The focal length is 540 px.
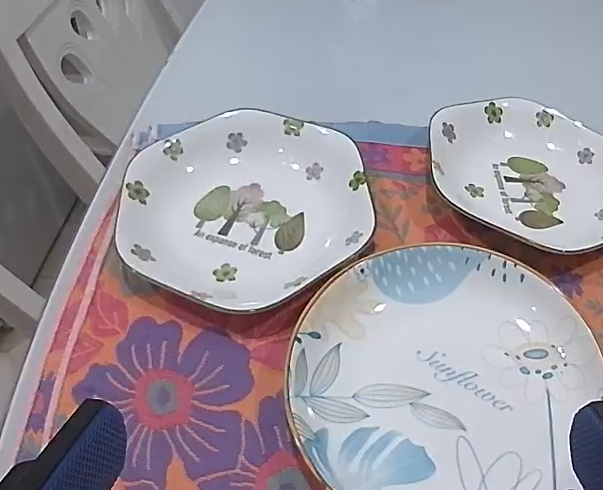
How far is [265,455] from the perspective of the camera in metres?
0.290

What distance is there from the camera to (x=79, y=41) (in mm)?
541

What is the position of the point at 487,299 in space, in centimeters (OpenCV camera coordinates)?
(12.6, 3.7, 34.5)

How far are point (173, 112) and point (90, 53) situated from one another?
0.157 metres

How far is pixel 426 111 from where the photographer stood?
509 millimetres

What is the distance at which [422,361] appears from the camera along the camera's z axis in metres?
0.322

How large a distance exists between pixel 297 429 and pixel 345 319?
0.087 meters

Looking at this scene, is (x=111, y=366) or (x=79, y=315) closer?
(x=111, y=366)

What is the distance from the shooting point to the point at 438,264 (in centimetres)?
35.1

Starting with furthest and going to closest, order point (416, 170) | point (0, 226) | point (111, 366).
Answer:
point (0, 226)
point (416, 170)
point (111, 366)

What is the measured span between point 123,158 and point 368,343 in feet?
0.935

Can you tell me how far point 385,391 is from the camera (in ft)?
1.016

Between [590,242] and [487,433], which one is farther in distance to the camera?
[590,242]

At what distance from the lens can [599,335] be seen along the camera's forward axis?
333 mm

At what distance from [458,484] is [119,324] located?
239 mm

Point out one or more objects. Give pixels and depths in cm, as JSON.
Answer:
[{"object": "desk", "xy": [403, 38], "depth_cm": 61.0}]

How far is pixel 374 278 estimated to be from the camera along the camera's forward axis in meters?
0.345

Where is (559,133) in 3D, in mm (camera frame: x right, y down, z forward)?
(241, -107, 452)
